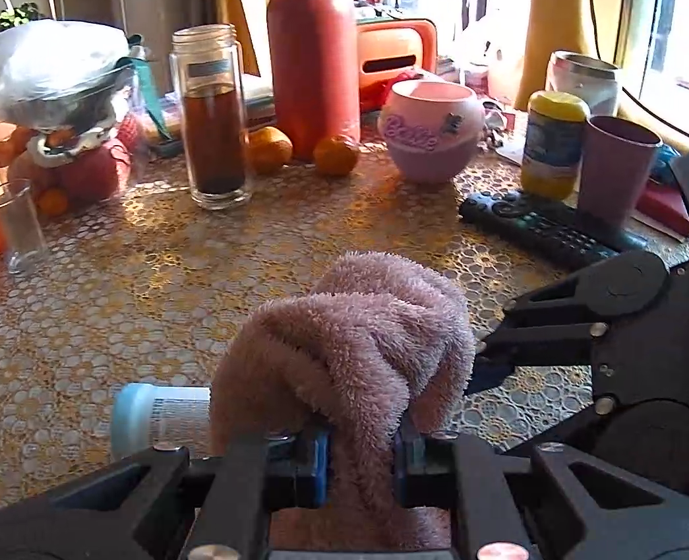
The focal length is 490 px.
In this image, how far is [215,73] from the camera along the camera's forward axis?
400 millimetres

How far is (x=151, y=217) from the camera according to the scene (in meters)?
0.48

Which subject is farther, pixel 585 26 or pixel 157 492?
pixel 585 26

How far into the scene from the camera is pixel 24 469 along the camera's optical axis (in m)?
0.24

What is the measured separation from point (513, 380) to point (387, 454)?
21.1 cm

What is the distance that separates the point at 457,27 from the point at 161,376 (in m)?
2.85

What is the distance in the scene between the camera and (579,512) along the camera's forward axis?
0.211 ft

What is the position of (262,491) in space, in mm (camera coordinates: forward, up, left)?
(79, -37, 14)

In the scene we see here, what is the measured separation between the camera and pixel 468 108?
0.45 m

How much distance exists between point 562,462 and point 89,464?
0.27m

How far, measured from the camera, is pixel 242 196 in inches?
19.20

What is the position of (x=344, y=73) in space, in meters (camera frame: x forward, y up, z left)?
(0.520, 0.231, 0.001)

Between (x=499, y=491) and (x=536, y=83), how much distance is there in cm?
106.1

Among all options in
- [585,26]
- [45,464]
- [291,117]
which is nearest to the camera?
[45,464]

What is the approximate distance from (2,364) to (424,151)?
41.7 centimetres

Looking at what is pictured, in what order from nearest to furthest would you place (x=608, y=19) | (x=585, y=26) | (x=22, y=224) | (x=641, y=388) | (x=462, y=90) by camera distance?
(x=641, y=388) → (x=22, y=224) → (x=462, y=90) → (x=585, y=26) → (x=608, y=19)

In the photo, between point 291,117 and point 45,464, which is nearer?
point 45,464

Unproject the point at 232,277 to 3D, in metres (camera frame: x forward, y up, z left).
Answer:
(0.392, 0.002, 0.090)

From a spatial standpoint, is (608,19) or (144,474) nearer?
(144,474)

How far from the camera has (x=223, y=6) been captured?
1.40 metres

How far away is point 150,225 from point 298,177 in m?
0.17

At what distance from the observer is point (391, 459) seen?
0.369ft

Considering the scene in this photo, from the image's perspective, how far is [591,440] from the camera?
0.16 m
